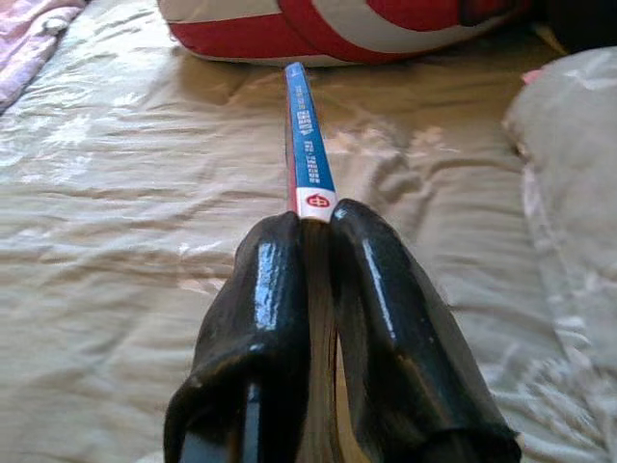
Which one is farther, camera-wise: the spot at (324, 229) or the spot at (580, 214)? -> the spot at (580, 214)
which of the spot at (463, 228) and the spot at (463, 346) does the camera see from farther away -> the spot at (463, 228)
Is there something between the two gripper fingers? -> Yes, there is.
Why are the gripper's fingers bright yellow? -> The gripper's fingers aren't yellow; they are shiny black.
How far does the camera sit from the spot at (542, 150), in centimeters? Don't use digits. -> forty-one centimetres
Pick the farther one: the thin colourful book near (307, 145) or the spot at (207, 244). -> the spot at (207, 244)
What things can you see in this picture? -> Black gripper fingers, a held item, bedding and cushions
